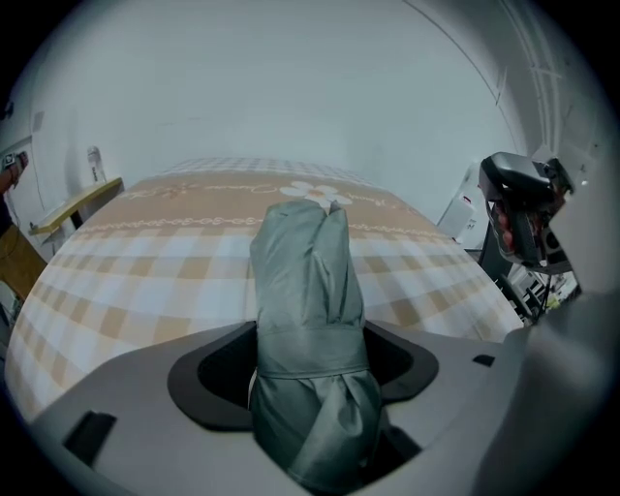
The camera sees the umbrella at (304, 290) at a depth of 3.2 in.
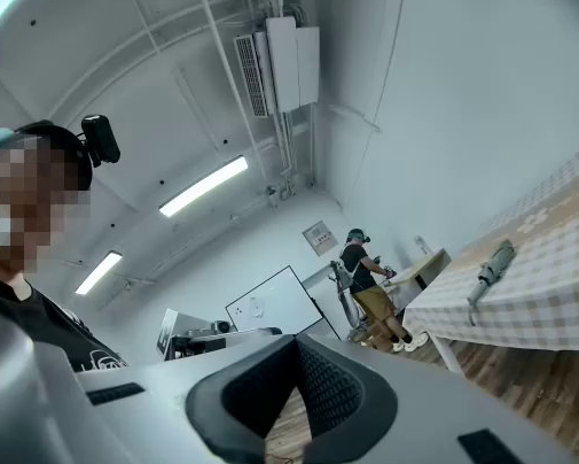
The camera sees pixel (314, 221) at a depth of 131.5 in.
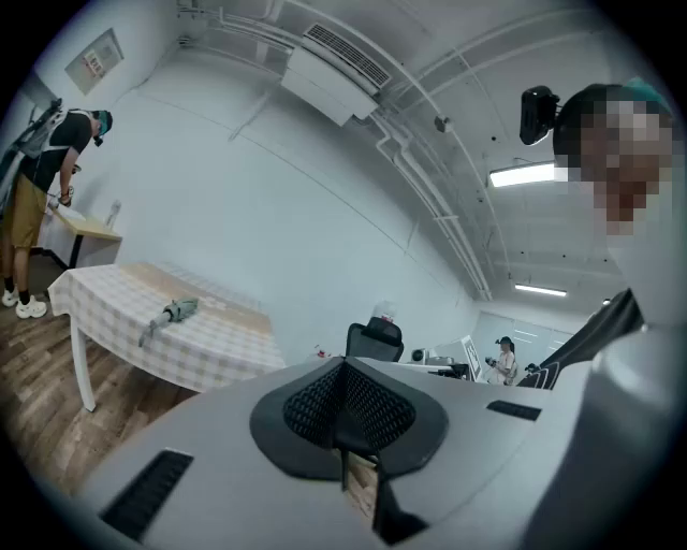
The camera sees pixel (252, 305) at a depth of 47.2 in.
